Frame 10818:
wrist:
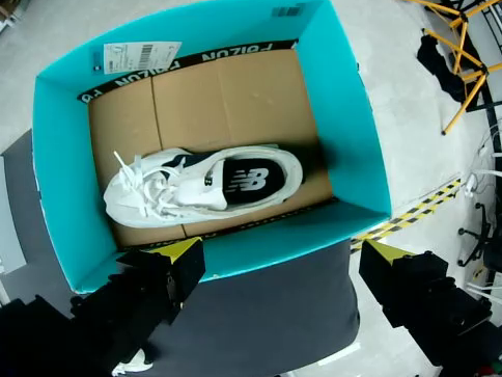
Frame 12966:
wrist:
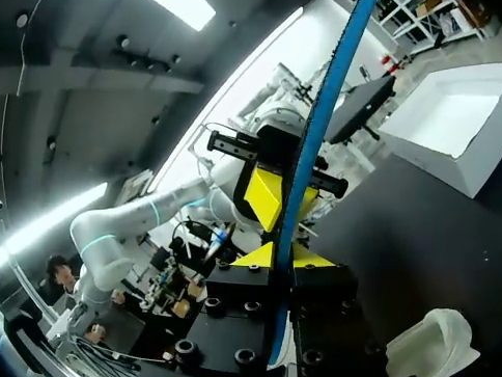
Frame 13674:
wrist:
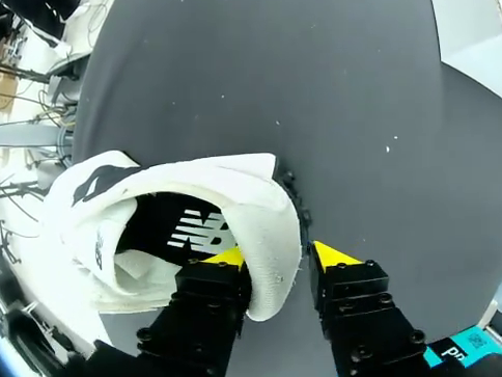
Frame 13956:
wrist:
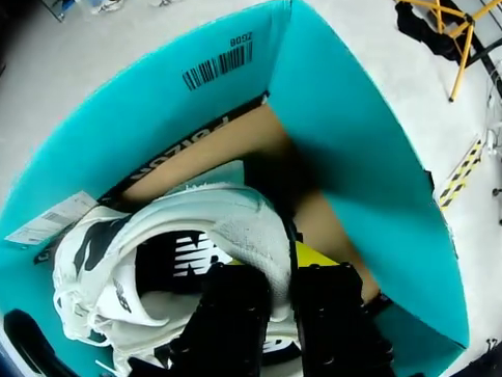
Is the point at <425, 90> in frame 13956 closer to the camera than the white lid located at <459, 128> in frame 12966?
Yes.
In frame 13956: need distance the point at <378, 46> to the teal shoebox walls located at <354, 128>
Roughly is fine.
25 centimeters.
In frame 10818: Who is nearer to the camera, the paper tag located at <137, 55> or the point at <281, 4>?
The point at <281, 4>.
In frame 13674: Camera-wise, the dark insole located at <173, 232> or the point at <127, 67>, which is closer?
The dark insole located at <173, 232>.
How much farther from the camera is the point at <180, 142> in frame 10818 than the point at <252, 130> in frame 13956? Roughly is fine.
11 centimeters.
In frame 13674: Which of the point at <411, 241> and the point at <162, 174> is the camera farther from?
The point at <411, 241>.
